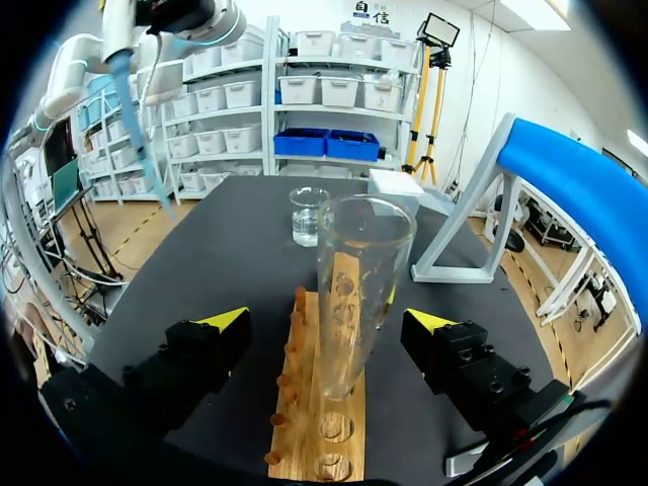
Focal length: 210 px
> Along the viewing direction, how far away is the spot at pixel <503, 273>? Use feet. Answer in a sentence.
The depth is 1.0 feet.
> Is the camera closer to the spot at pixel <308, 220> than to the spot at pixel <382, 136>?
Yes.
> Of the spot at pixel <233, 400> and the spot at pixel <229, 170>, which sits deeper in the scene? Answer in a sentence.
The spot at pixel <229, 170> sits farther back.
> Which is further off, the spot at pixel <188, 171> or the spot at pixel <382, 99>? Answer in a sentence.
That's the spot at pixel <188, 171>.
